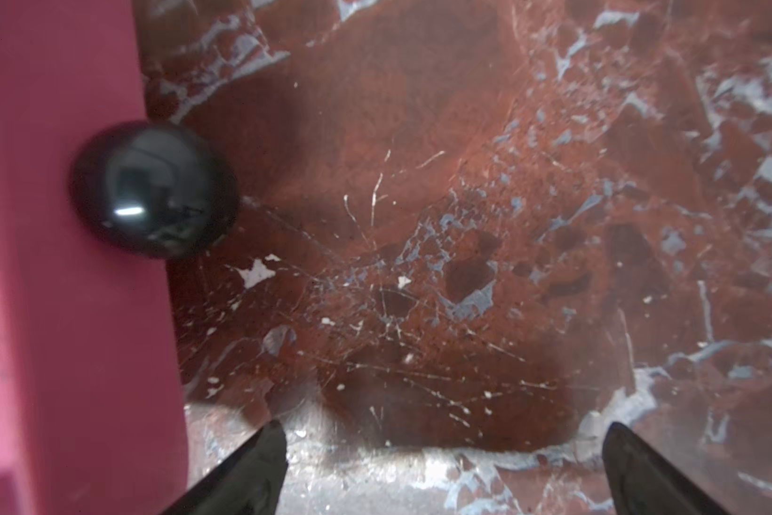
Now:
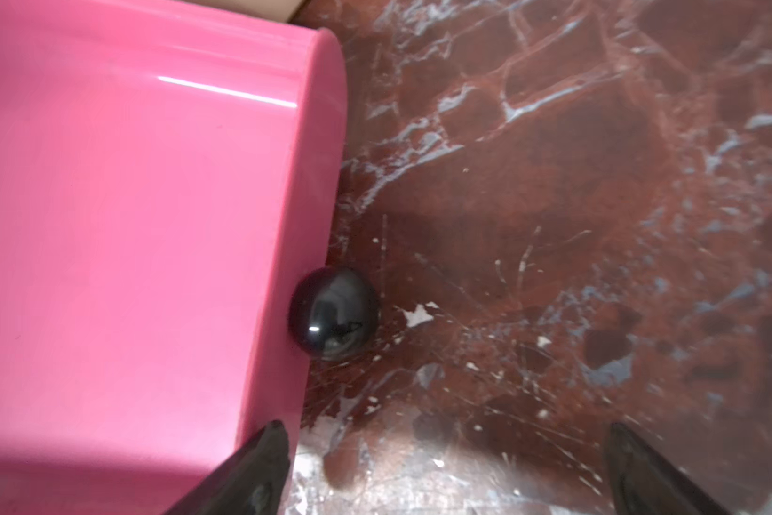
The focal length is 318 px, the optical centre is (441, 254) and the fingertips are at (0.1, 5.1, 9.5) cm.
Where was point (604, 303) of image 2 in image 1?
[464, 231]
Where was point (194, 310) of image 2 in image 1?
out of view
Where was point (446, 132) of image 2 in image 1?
[265, 35]
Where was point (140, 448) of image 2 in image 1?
out of view
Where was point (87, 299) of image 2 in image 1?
out of view
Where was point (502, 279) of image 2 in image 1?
[352, 217]
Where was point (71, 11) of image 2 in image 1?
out of view
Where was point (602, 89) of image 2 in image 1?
out of view
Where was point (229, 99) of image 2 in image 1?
out of view
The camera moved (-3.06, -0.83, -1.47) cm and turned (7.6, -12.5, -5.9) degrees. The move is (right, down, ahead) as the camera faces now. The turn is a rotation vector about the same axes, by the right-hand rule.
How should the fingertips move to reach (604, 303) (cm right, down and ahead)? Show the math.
Match in image 1: (464, 231)
Lens distortion: small
With the camera's turn undone = (464, 231) rotated by (-7.6, 12.5, 5.9) degrees = (536, 280)
Parallax in x = 536 - 604 = -68 px
Pixels from centre = 536 - 441 = 95 px
Depth = (focal length × move right - pixels from centre × move ahead) / parallax = (318 × (-3.06) - 95 × (-1.47)) / (-68) = (-973.08 - (-139.65)) / (-68) = -833.43 / (-68) = 12.3 cm
Right of the camera ≈ 6.4 cm
Down from the camera ≈ 1.7 cm
Offset = (right, down, depth) - fingertips = (6.4, 1.7, 12.3) - (0.1, 5.1, 9.5) = (6.3, -3.4, 2.8) cm
Between the fingers? no
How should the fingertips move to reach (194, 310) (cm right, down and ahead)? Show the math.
Match in image 1: out of view, so can't triangulate
Depth ≈ 13.6 cm
Right of the camera ≈ -10.6 cm
Down from the camera ≈ 2.2 cm
Offset = (right, down, depth) - fingertips = (-10.6, 2.2, 13.6) - (0.1, 5.1, 9.5) = (-10.7, -2.9, 4.1) cm
Between the fingers? no
